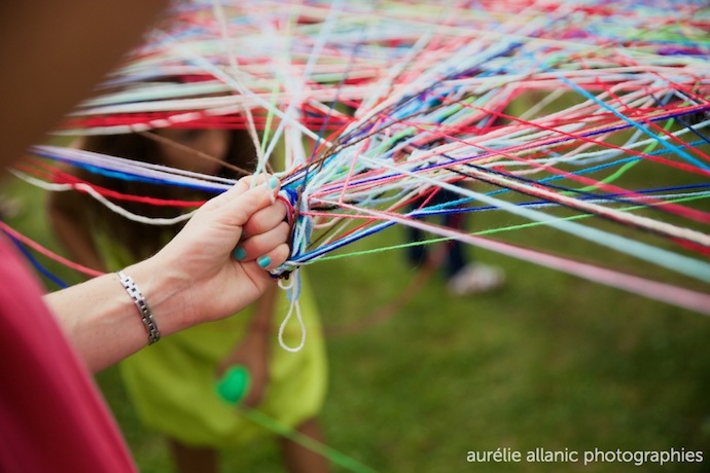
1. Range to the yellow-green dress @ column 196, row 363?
1.744 metres from the camera.
